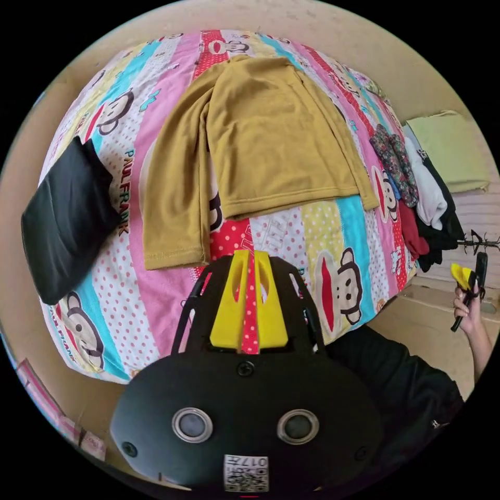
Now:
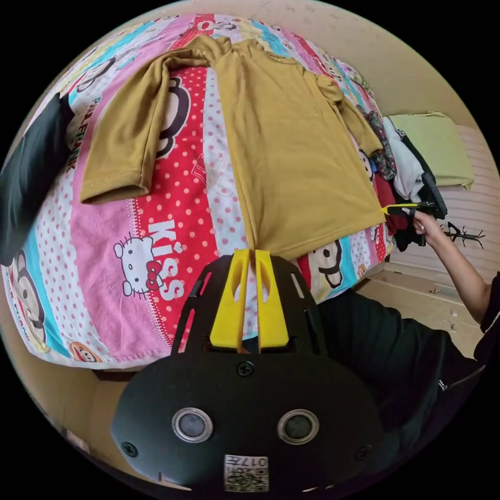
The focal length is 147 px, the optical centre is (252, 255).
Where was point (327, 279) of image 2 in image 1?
[347, 319]
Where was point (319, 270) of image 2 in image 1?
[340, 311]
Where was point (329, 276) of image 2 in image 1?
[350, 316]
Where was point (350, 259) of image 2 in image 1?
[370, 297]
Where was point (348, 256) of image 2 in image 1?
[368, 294]
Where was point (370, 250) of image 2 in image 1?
[390, 284]
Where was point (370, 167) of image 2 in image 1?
[393, 196]
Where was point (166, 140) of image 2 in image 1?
[215, 211]
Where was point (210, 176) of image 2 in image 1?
[257, 247]
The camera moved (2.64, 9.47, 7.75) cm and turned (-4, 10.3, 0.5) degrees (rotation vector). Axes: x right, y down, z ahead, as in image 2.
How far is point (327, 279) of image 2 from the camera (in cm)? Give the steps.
Same point in image 1: (347, 319)
Lens distortion: too large to triangulate
Depth by eye: about 33.4 cm
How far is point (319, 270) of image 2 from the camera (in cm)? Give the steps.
Same point in image 1: (340, 311)
Lens distortion: too large to triangulate
Depth by eye: about 32.3 cm
